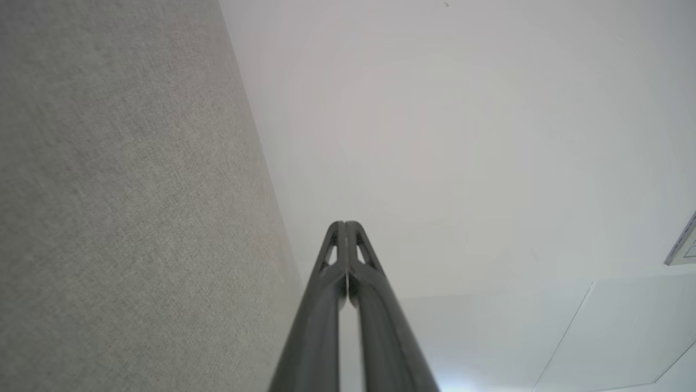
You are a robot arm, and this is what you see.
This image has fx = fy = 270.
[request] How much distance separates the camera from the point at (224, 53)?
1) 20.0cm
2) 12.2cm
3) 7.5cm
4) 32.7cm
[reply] 4)
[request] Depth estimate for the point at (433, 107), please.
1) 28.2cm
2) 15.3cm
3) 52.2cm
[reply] 3)
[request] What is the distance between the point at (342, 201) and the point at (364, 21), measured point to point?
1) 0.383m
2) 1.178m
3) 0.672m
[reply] 1)
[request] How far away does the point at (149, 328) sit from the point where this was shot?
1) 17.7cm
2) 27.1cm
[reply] 1)
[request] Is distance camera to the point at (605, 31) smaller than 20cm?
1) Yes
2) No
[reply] 2)
